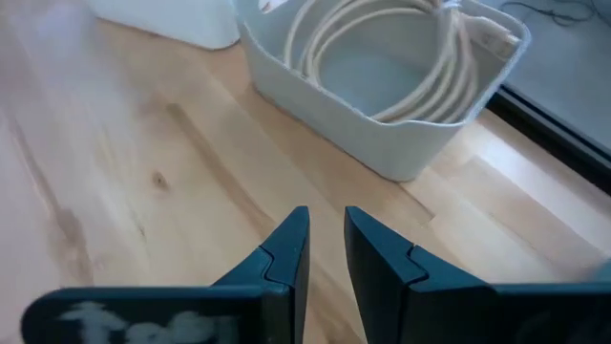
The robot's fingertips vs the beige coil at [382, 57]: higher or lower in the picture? In the picture, the robot's fingertips appear lower than the beige coil at [382, 57].
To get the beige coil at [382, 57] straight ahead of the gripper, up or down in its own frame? For pointing at the beige coil at [382, 57], the required vertical shift in the gripper frame is up.
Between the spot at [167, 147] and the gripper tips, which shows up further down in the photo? In the photo, the gripper tips appear further down.
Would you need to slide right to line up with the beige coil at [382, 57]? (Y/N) Y
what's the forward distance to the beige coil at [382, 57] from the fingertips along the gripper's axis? The fingertips would come level with the beige coil at [382, 57] after a forward move of 24 cm.
